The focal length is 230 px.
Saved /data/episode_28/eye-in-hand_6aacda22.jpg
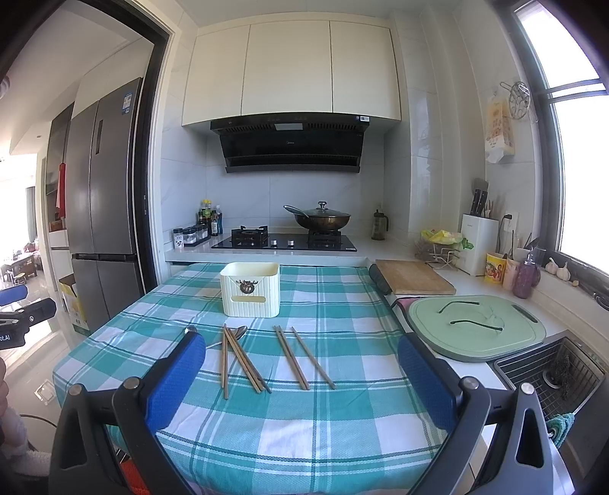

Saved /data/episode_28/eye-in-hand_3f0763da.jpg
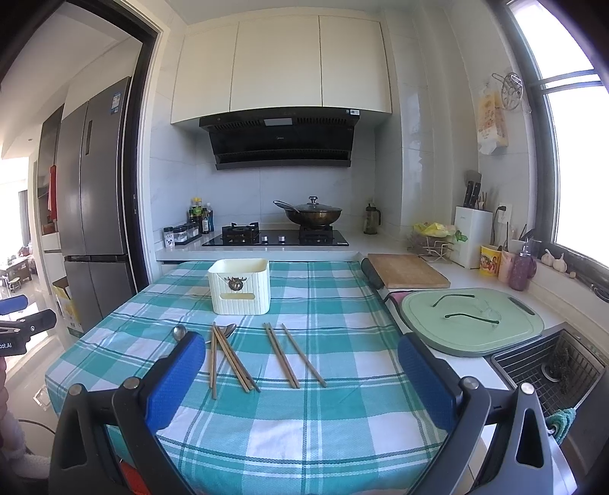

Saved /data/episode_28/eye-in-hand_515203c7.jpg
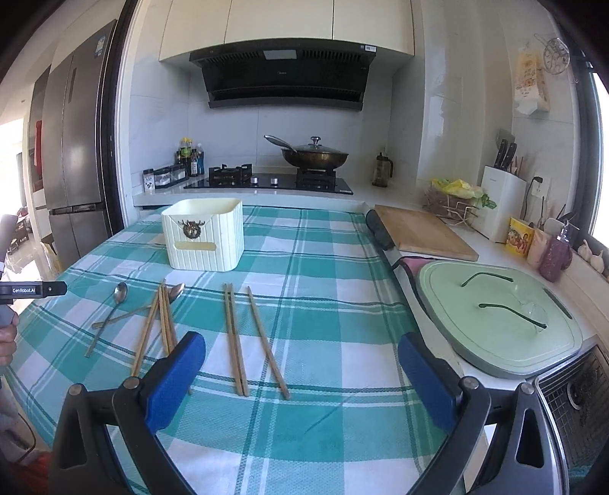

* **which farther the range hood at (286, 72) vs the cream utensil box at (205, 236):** range hood
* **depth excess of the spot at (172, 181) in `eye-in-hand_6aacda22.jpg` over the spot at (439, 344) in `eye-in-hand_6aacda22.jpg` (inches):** 29.2
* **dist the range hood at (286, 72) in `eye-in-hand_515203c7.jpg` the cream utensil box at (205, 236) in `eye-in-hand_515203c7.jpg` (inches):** 41.9
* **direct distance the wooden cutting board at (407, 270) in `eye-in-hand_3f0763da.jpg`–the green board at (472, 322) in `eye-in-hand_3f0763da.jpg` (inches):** 13.7
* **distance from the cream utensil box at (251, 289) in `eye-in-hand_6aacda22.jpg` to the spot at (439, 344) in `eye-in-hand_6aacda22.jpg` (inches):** 18.8
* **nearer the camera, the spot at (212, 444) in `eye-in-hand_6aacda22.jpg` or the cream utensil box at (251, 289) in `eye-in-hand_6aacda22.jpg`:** spot at (212, 444) in `eye-in-hand_6aacda22.jpg`
